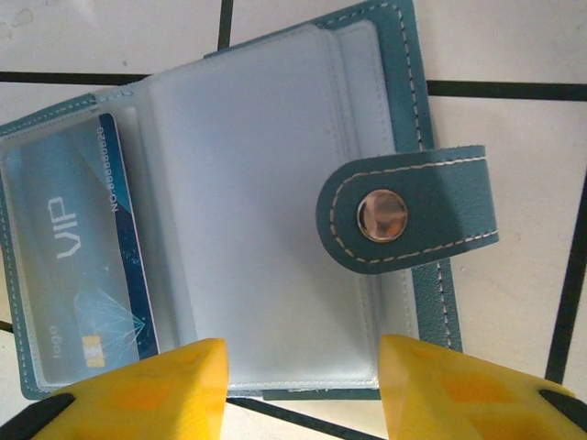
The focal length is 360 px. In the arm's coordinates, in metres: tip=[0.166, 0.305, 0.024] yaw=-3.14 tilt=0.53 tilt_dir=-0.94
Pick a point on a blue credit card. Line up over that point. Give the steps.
Blue credit card: pixel (78, 266)
Going straight down, the gripper lands at: (308, 347)
Error right in the picture ≈ -0.079 m
Error up in the picture ≈ 0.020 m
Picture right, in the arm's axes = (cos(yaw), sin(yaw)) = (cos(-3.14), sin(-3.14)) = (-1.000, -0.002)
Picture up, in the arm's axes = (-sin(yaw), cos(yaw)) = (0.002, -1.000)
Move = error right × picture right + error up × picture up = -0.079 × (-1.000, -0.002) + 0.020 × (0.002, -1.000) = (0.079, -0.020) m
Target = tip + move = (0.166, 0.305) + (0.079, -0.020) = (0.245, 0.285) m
Distance to move = √(0.079² + (-0.020)²) = 0.081 m
Lined up before moving (within 0.02 m)? 0.081 ≥ 0.02, so no
